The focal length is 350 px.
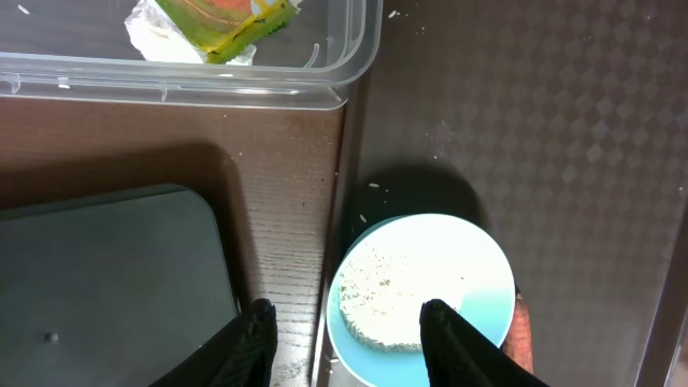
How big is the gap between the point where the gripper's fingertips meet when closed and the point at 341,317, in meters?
0.152

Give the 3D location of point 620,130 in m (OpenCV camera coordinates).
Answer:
(0.210, -0.049, 0.264)

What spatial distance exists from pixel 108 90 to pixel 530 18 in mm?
285

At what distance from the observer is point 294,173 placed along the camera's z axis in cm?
23.9

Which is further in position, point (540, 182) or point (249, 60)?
point (540, 182)

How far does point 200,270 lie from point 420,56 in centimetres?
20.9

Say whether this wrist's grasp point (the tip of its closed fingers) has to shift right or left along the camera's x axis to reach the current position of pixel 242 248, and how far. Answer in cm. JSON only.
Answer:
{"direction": "left", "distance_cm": 7.1}

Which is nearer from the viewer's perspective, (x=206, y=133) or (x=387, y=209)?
(x=206, y=133)

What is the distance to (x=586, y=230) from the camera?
10.78 inches

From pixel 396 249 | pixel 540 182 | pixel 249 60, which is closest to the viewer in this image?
pixel 249 60

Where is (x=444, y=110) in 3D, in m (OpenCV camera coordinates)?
(0.069, -0.059, 0.244)

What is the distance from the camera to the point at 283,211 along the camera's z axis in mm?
242

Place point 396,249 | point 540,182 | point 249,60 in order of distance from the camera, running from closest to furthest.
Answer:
point 249,60 < point 396,249 < point 540,182

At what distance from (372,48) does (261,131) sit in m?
0.118

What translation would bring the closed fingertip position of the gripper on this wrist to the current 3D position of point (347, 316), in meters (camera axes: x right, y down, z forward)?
(0.002, 0.051, 0.146)

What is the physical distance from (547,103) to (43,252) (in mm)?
359

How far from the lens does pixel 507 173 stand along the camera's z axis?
0.258 meters

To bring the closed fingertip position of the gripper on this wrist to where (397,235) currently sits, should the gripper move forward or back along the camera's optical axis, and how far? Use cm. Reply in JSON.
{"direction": "forward", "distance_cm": 14.4}

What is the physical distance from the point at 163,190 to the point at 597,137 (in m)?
0.314

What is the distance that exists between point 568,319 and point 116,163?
1.178 feet

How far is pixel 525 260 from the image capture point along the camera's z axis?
271mm

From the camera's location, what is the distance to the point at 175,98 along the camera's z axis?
0.222 metres

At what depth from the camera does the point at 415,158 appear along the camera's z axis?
0.247 m

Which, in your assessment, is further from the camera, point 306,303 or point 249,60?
point 306,303

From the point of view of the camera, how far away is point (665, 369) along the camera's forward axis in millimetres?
300

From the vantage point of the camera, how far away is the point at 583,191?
268 millimetres

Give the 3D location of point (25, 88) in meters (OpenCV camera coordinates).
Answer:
(-0.195, -0.064, 0.210)
